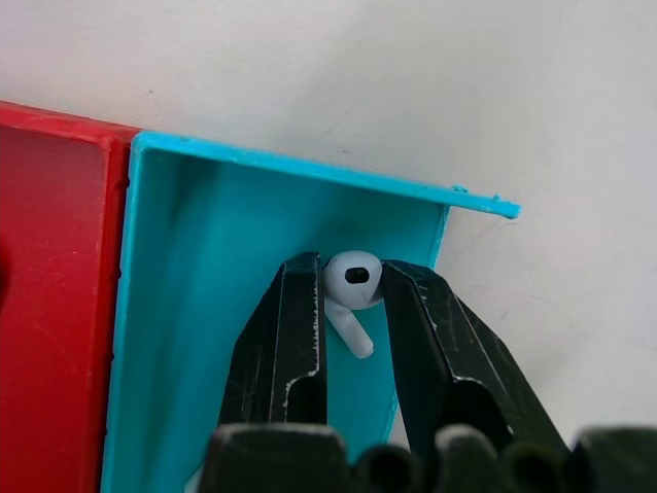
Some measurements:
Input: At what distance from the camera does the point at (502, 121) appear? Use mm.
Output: Approx. 114 mm.
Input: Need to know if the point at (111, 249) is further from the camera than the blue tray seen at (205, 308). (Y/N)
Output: N.
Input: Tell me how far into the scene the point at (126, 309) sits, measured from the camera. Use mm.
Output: Approx. 80 mm.
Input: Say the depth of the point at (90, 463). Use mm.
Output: Approx. 91 mm.
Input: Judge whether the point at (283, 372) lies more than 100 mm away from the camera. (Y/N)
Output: N.
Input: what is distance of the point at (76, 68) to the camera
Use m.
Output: Approx. 0.093 m.
